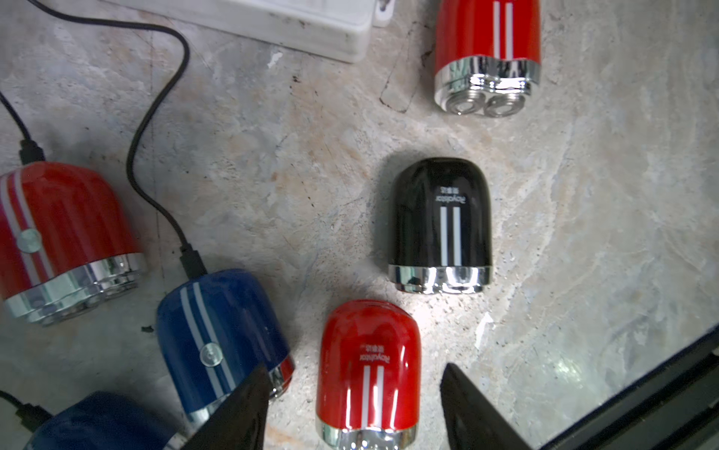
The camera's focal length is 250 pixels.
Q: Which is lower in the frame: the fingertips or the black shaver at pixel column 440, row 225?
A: The fingertips are lower in the frame.
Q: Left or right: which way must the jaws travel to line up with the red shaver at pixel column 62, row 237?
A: The lateral correction needed for the red shaver at pixel column 62, row 237 is to the left.
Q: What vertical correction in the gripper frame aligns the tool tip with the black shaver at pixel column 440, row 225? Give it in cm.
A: The gripper's vertical error to the black shaver at pixel column 440, row 225, expressed in its own frame, is 3.2 cm up.
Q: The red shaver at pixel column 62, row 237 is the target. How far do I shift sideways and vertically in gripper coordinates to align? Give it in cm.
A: The alignment correction needed for the red shaver at pixel column 62, row 237 in gripper coordinates is 13.4 cm to the left and 3.3 cm up.
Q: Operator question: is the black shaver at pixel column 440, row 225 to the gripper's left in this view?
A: No
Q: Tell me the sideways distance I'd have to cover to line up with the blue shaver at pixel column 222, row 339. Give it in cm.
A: Relative to the jaws, the side-to-side position of the blue shaver at pixel column 222, row 339 is 6.3 cm to the left.
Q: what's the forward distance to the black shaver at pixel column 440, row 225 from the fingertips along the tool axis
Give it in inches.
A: The axial distance from the jaws to the black shaver at pixel column 440, row 225 is 2.0 in.
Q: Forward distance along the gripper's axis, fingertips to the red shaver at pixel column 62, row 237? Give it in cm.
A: Along the gripper's pointing direction, the red shaver at pixel column 62, row 237 lies ahead of the fingertips by 3.8 cm.
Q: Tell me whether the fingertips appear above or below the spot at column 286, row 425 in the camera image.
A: The fingertips appear above the spot at column 286, row 425 in the camera image.
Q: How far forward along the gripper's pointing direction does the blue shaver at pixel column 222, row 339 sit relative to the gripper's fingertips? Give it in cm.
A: Measured along the approach axis, the fingertips are short of the blue shaver at pixel column 222, row 339 by 2.2 cm.
